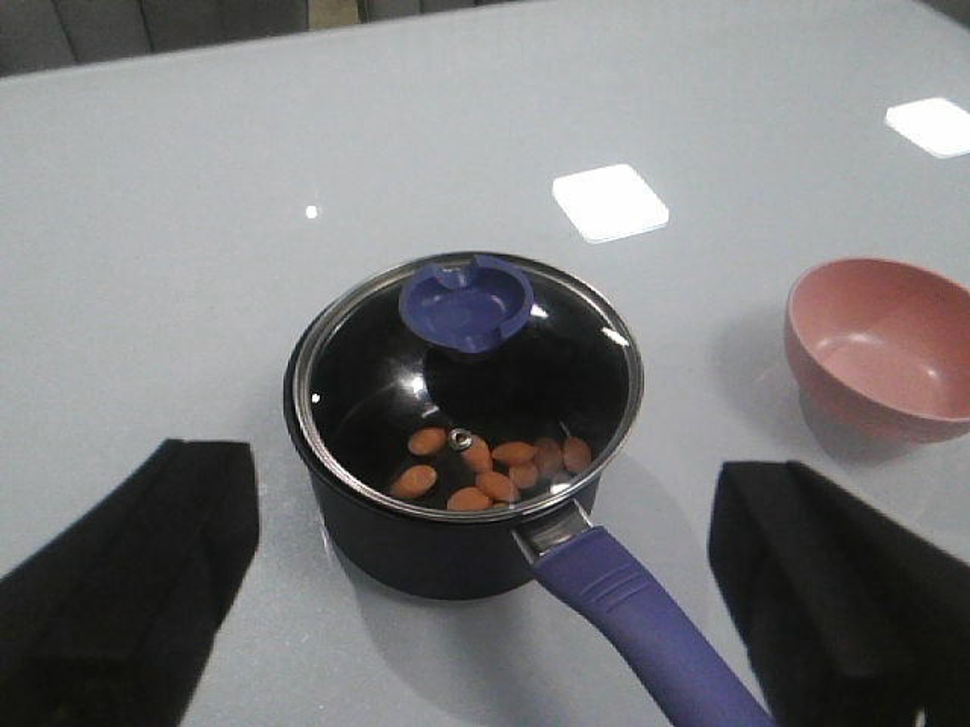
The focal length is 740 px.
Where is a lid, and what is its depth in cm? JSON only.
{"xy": [490, 423], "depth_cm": 42.8}
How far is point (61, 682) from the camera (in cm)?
6.8
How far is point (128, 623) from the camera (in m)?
0.073
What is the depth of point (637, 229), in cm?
58.7
